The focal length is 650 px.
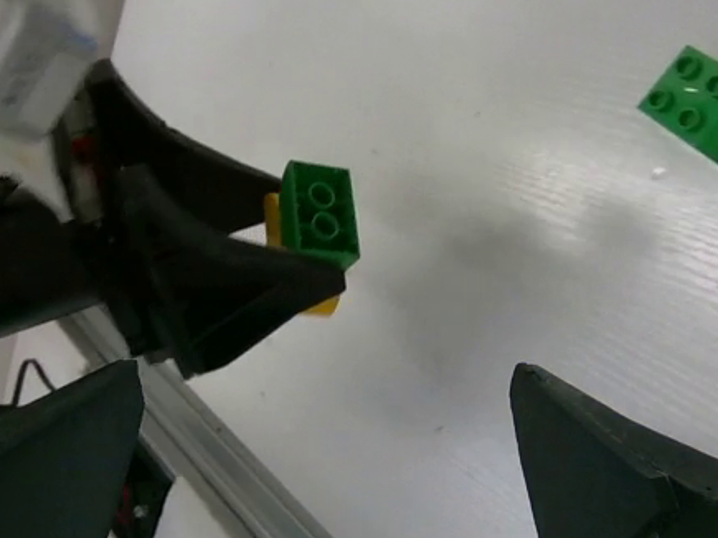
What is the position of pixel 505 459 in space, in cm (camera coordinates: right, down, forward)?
(7.6, 9.9, 33.3)

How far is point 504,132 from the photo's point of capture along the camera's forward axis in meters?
0.35

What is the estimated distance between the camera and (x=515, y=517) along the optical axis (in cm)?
32.6

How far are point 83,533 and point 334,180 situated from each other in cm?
22.1

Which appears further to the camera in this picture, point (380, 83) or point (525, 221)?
point (380, 83)

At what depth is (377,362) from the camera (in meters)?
0.40

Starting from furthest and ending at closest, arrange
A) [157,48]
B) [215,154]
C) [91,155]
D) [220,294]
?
[157,48], [215,154], [220,294], [91,155]

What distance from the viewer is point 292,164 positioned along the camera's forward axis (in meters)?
0.30

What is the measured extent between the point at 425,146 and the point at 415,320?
0.10m

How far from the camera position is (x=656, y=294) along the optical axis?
290 millimetres

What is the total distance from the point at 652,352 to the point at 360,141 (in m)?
0.23

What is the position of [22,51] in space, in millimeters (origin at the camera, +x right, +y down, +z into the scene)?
(-99, -64, 190)

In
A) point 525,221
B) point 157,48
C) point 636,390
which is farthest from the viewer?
point 157,48

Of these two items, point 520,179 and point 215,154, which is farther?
point 520,179

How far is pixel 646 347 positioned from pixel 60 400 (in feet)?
0.83

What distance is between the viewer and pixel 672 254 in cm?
28.8

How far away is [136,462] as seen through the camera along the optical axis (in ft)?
1.92

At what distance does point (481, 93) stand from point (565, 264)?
4.39 inches

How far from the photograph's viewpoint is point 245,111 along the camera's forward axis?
0.52 meters

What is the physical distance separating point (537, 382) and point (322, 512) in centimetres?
32.8

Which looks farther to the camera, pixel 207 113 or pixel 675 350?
pixel 207 113

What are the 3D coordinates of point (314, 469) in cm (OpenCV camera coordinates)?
(-3.0, 13.5, 43.1)

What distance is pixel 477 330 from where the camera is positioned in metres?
0.35
